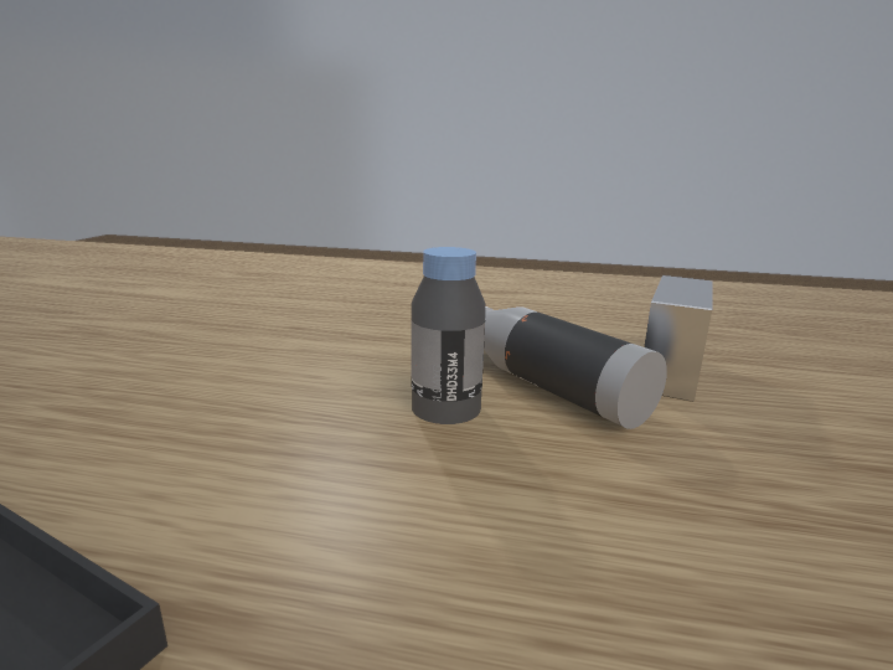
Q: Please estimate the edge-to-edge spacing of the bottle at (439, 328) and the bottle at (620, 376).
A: About 1.2 inches
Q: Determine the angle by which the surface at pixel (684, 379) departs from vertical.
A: About 0°
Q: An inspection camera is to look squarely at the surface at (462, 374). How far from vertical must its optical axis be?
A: About 90°
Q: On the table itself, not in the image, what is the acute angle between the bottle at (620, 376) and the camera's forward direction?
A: About 38°
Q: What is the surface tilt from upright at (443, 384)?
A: About 0°
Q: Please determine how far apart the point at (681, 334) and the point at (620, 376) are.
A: About 2.9 inches
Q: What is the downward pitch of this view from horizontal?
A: About 20°
